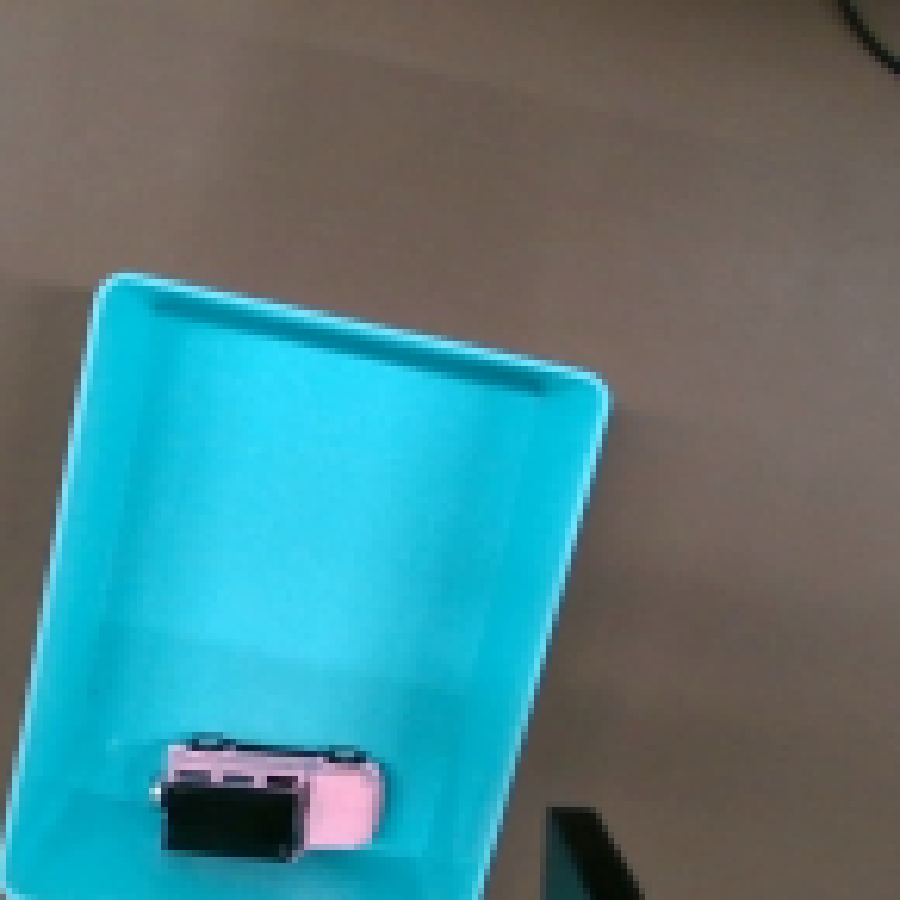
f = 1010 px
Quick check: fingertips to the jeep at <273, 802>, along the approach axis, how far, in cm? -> 37.0 cm.
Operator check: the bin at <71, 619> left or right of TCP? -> Left.
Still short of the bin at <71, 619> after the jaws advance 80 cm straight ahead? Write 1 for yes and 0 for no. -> 0
